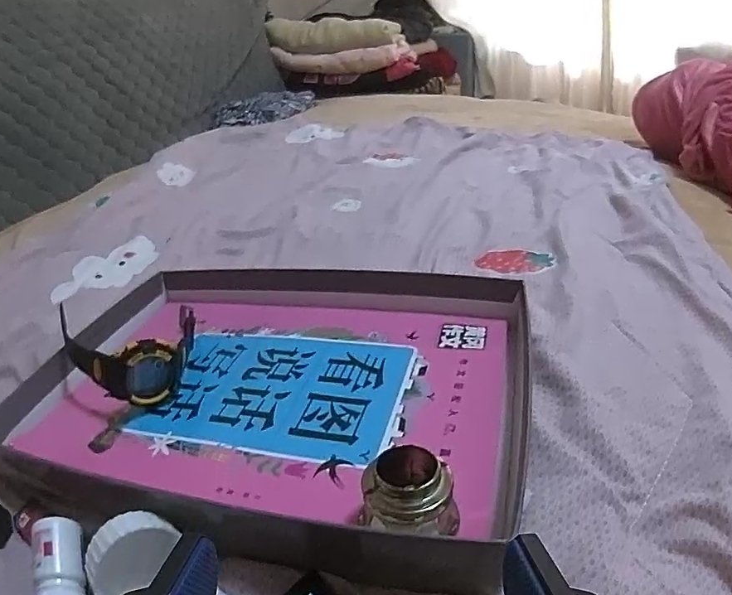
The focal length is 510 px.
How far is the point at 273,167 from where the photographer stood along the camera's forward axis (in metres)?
0.803

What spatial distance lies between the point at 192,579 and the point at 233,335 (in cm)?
29.3

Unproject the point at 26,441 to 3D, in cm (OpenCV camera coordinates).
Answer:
(-21.9, 8.0, 26.7)

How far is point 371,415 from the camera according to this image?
276mm

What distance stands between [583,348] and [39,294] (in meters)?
0.532

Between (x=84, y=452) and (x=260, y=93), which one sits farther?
(x=260, y=93)

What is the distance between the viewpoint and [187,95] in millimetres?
1344

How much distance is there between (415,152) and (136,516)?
75.7 cm

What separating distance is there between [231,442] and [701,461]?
25.9 cm

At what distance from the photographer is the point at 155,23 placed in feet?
3.975

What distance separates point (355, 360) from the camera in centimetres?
32.6

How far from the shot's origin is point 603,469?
0.234 metres

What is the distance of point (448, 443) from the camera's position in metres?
0.250

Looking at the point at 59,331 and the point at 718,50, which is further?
the point at 718,50

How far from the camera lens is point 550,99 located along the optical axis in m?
2.589

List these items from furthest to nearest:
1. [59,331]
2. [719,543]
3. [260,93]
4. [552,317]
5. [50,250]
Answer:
[260,93] > [50,250] > [59,331] > [552,317] > [719,543]

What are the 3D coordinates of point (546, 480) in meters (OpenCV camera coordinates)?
(0.088, 0.085, 0.223)

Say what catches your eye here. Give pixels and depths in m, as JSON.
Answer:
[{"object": "purple blanket", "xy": [664, 379], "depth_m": 0.295}]
